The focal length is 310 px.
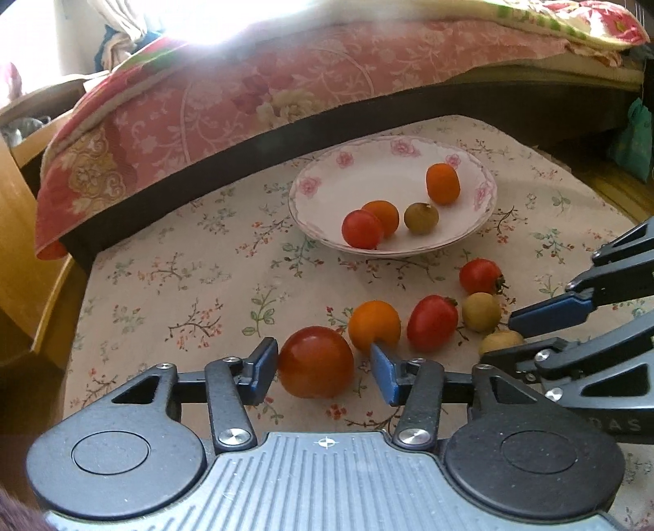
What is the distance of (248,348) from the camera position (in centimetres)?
20.6

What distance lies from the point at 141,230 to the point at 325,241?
0.892 ft

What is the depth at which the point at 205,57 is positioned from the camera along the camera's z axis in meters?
0.273

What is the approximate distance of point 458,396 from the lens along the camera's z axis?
0.303 feet

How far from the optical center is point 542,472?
40 mm

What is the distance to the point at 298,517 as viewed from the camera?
0.039 metres

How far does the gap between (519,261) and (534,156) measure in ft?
0.640

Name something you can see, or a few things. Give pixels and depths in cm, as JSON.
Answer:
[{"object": "pink floral quilt", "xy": [254, 94], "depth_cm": 31.1}]

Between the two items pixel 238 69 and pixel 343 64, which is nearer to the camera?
pixel 238 69

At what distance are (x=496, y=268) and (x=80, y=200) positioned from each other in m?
0.444

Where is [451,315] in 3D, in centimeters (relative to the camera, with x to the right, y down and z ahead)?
(7.4, 2.3, 17.0)

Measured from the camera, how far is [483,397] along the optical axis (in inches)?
2.90

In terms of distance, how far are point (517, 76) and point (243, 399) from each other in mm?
625

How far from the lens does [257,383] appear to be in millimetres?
104

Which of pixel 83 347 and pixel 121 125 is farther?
pixel 121 125

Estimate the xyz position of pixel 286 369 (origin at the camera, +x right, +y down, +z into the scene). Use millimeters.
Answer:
(-21, 49, 155)

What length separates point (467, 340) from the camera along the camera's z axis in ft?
0.585

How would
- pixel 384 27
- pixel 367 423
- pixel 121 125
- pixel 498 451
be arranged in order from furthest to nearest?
pixel 384 27 > pixel 121 125 > pixel 367 423 > pixel 498 451
